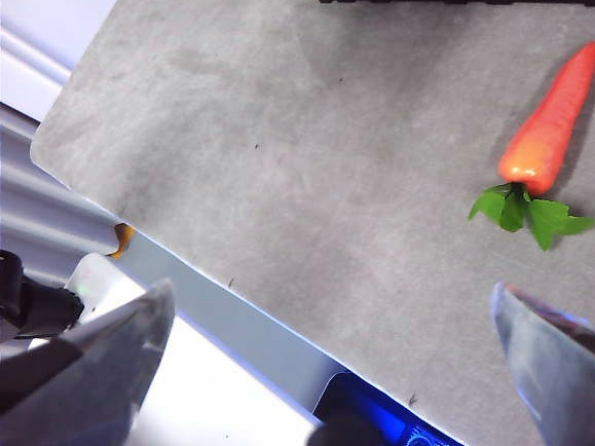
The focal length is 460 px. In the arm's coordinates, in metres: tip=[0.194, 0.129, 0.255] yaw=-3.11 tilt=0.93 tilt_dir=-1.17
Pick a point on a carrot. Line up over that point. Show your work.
Carrot: pixel (545, 137)
Spot straight below the gripper: (483, 388)
Gap right in the picture ≈ 0.075 m
Gap up in the picture ≈ 0.168 m
Picture right, in the arm's axes = (cos(yaw), sin(yaw)) = (cos(-3.11), sin(-3.11)) = (-1.000, -0.032)
Picture up, in the arm's axes = (-sin(yaw), cos(yaw)) = (0.032, -1.000)
Move = gap right × picture right + gap up × picture up = 0.075 × (-1.000, -0.032) + 0.168 × (0.032, -1.000) = (-0.070, -0.170) m
New position = tip + move = (0.194, 0.129) + (-0.070, -0.170) = (0.124, -0.041) m
Distance to move = √((-0.070)² + (-0.170)²) = 0.184 m
Lined up before the move (within 0.02 m)? 0.184 ≥ 0.02, so no
